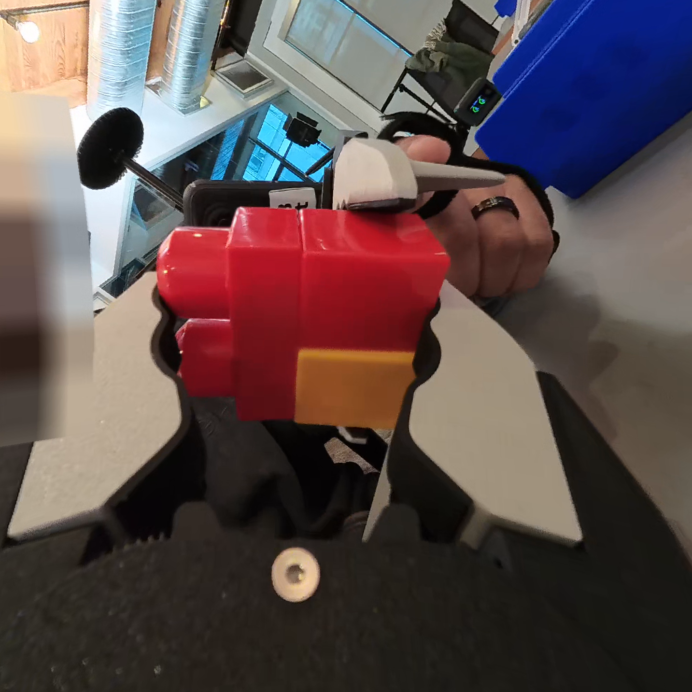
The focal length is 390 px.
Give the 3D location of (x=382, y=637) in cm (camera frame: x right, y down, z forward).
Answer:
(0.3, 3.2, 4.9)

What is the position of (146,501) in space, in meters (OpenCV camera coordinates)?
(-0.034, 0.026, 0.064)

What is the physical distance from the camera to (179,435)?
0.230 ft

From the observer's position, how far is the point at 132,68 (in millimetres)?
2598

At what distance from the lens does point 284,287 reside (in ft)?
0.330

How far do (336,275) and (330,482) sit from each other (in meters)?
0.492

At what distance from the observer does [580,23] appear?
0.808 ft

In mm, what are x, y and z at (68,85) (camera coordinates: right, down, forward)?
(-2406, -2246, 2847)

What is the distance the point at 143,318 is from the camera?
9.5cm

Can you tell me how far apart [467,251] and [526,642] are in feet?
0.520

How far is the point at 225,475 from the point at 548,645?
0.449m

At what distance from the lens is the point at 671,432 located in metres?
0.171

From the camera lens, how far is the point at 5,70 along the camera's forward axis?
234.7 cm

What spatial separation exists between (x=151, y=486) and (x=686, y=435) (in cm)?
18.7

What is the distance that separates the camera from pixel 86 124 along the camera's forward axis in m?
2.757

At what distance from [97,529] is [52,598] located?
12 mm

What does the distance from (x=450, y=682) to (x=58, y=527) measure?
0.180 ft

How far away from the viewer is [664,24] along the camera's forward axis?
24.3 centimetres
